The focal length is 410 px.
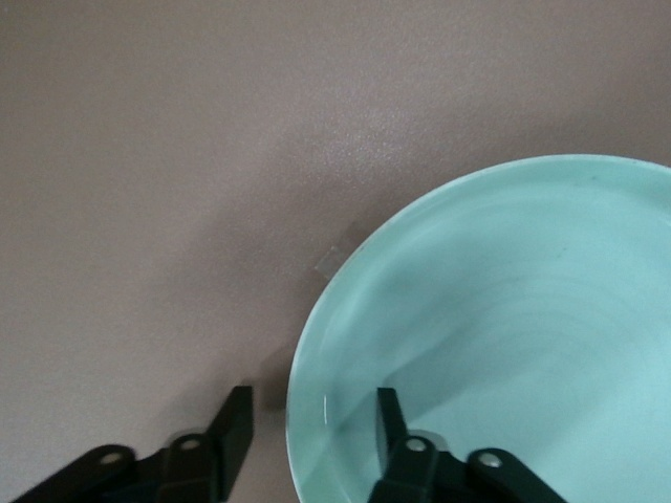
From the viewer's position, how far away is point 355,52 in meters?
0.136

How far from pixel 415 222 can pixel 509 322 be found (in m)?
0.049

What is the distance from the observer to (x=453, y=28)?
0.133 meters

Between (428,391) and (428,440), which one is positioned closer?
(428,440)

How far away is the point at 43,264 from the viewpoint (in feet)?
0.506

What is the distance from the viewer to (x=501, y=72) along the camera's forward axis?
0.440 ft

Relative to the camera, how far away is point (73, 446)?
16.5 cm

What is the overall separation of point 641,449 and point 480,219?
10.3cm

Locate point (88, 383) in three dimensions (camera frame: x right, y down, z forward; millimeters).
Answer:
(-100, 51, 160)

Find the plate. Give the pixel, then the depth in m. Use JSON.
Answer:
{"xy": [504, 314], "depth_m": 0.141}

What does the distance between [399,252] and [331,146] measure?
44 millimetres

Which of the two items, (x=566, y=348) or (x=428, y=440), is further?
(x=566, y=348)

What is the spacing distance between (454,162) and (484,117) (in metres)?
0.018

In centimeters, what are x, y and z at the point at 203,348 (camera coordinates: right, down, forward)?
(-5.2, 3.5, 15.5)

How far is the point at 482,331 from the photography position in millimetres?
142

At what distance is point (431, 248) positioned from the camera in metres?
0.137

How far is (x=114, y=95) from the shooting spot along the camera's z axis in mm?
143

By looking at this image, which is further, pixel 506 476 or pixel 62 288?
pixel 62 288
